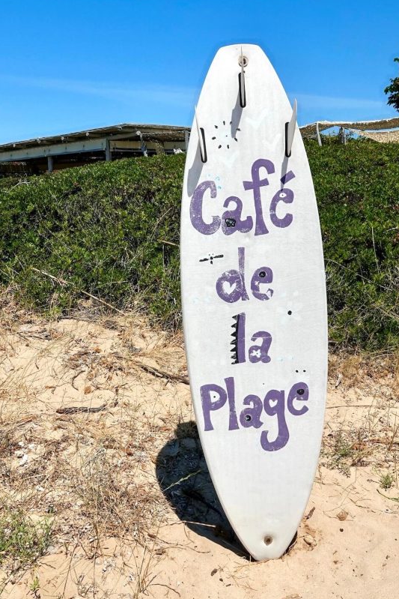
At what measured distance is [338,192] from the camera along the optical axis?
4915 millimetres

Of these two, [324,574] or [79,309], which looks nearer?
[324,574]

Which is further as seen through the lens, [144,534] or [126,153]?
[126,153]

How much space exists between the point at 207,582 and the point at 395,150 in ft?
19.2

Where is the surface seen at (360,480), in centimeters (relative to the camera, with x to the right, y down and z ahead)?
(90, 101, 285)

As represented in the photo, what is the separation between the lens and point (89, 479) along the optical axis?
8.83 ft

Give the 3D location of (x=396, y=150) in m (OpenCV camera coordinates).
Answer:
(2.55, -1.93, 6.48)

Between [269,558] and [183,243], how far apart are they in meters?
1.51

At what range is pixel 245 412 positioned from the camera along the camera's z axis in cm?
232

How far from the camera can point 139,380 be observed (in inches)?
143

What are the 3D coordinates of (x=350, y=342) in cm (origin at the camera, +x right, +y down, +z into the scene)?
(121, 35, 404)

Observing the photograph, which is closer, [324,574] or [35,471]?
[324,574]

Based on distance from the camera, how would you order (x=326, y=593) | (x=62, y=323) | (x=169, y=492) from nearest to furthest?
(x=326, y=593) → (x=169, y=492) → (x=62, y=323)

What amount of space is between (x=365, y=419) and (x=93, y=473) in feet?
5.78

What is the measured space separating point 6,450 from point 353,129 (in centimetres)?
944

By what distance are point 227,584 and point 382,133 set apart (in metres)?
10.1

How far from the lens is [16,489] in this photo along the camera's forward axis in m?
2.69

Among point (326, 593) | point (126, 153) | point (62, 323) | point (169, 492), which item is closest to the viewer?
point (326, 593)

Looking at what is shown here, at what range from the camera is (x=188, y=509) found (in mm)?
2664

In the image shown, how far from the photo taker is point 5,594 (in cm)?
217

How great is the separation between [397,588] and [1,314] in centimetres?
350

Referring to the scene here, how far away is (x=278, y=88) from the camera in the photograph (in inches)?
87.5

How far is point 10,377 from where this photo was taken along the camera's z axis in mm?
3661
